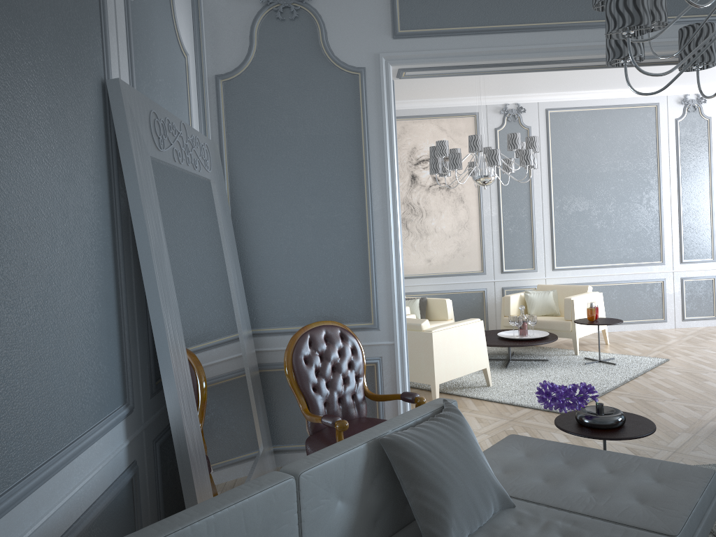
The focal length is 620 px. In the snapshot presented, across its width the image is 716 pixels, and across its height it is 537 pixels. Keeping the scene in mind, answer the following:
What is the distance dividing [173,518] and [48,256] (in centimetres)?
69

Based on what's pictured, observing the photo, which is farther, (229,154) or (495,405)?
(495,405)

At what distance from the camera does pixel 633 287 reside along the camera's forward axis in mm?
7113

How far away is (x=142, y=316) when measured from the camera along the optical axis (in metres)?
2.14

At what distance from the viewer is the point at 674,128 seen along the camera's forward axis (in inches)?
278

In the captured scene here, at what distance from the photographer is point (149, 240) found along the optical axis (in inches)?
75.9

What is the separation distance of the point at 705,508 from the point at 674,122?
6058 mm

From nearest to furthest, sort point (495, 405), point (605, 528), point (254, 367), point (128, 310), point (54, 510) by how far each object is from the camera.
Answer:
point (54, 510) < point (605, 528) < point (128, 310) < point (254, 367) < point (495, 405)

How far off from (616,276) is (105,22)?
6461mm

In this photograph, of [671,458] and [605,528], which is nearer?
[605,528]

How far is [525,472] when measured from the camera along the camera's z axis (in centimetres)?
228

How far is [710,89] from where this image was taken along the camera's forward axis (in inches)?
276

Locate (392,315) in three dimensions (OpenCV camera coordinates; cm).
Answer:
(19, 32, 344)

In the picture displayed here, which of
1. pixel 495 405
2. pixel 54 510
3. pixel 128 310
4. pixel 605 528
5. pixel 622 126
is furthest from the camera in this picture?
pixel 622 126

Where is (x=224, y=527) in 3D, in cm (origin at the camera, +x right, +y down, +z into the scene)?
(-30, 60, 139)

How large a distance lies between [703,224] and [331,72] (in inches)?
219

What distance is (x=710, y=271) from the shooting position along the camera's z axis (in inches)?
280

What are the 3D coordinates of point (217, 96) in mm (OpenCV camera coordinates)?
(-765, -878, 3385)

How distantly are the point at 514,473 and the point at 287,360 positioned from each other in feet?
4.07

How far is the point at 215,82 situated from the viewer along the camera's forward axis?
3381 mm

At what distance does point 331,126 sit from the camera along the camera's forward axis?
3401 millimetres

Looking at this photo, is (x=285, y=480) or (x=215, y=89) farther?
(x=215, y=89)

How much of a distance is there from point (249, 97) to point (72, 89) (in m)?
1.76
